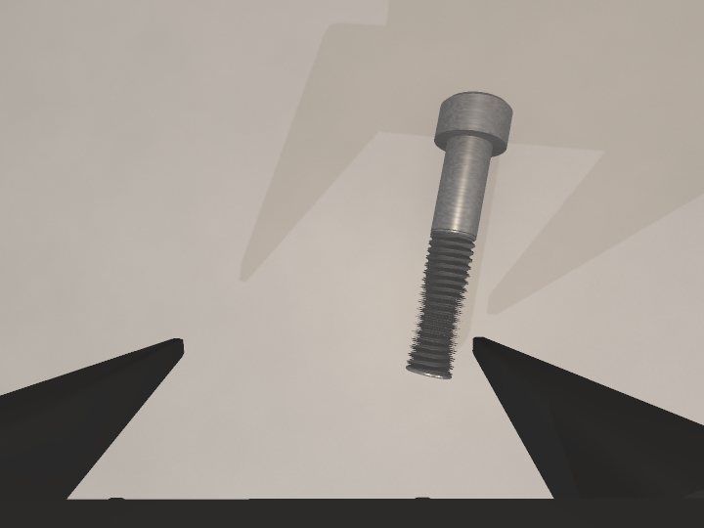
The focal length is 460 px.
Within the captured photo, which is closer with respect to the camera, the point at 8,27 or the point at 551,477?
the point at 551,477

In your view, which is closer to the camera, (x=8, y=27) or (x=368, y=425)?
(x=368, y=425)

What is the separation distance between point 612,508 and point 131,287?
181 millimetres

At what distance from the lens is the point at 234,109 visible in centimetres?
18.7

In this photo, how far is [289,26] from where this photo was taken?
18.8 cm

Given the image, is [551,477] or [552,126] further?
[552,126]

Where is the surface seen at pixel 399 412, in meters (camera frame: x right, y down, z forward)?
(0.017, 0.053, 0.163)

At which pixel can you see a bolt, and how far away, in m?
(456, 219), 0.148 m

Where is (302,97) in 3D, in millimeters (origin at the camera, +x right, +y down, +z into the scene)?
(-20, -67, 183)

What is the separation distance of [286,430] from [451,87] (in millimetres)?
143

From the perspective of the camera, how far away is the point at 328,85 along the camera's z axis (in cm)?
18.2

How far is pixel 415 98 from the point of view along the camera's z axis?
176 mm

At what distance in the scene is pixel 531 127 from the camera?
0.17 meters

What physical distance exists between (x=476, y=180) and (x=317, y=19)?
98 mm

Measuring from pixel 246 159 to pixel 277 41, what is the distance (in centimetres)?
5.1

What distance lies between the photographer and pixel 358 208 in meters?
0.17

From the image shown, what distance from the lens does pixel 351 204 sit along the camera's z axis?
17.5 cm

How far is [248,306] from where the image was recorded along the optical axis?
0.18 meters
